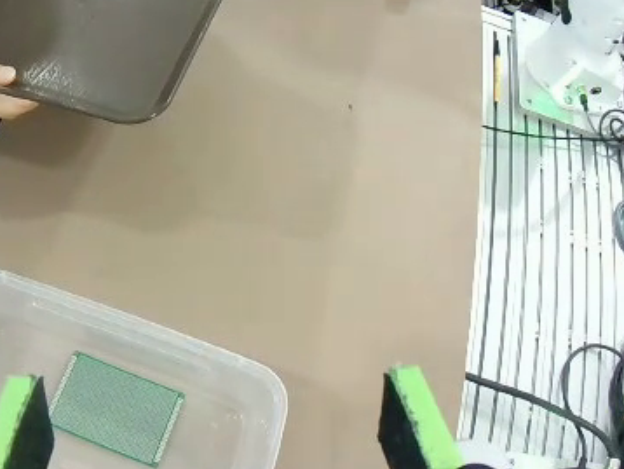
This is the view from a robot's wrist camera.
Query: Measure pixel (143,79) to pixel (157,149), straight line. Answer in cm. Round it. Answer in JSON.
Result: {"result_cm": 19}
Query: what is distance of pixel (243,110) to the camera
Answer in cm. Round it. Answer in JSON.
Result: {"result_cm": 75}
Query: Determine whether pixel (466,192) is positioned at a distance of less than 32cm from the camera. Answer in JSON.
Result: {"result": false}
